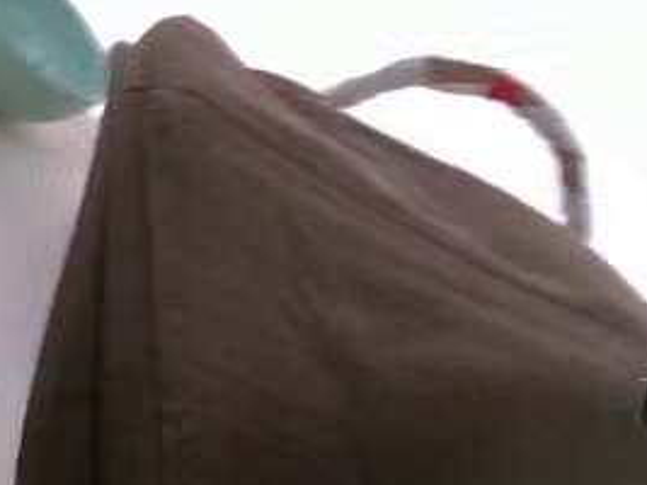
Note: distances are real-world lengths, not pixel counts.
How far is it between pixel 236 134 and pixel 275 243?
18mm

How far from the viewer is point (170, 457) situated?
0.360 ft

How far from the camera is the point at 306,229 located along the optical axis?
0.14 meters

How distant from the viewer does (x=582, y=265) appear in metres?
0.15

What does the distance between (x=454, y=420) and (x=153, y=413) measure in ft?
0.13

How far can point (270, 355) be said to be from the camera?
12.3cm

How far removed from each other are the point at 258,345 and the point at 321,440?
0.01 m

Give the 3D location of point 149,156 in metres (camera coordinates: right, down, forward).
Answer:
(-0.025, -0.012, 0.134)

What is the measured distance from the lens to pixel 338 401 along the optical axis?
0.402 ft

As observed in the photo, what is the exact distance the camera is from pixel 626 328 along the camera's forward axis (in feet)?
0.46

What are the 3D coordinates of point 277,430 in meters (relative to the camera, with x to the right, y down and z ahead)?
(-0.006, 0.023, 0.117)

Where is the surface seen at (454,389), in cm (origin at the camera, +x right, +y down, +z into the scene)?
(1.7, 1.9, 12.7)

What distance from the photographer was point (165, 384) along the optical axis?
115 mm

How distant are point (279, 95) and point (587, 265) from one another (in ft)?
0.18

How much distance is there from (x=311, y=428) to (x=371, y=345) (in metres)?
0.01

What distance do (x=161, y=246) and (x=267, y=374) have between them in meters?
0.02

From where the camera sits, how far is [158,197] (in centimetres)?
13.1

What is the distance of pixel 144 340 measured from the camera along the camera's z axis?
118 millimetres
